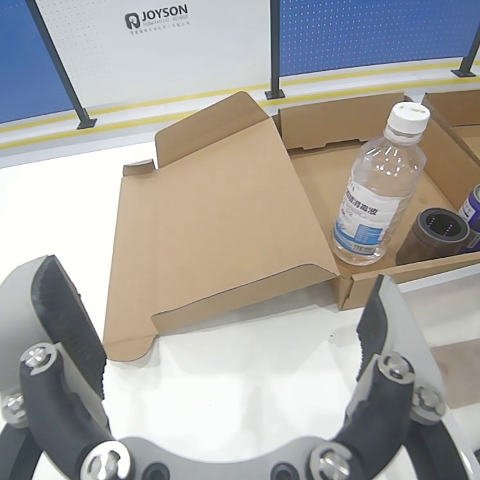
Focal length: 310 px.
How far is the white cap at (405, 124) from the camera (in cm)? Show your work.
Physical size ≈ 3.2 cm
Edges: (399, 141), (414, 102)
Apparent size = √((414 − 399)² + (141 − 102)²) = 42 px
Distance from the camera = focal length × physical size ÷ apparent size = 310 × 3.2 ÷ 42 = 23.6 cm
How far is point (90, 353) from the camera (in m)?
0.116
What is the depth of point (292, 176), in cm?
38.9
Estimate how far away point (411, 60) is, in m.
2.169
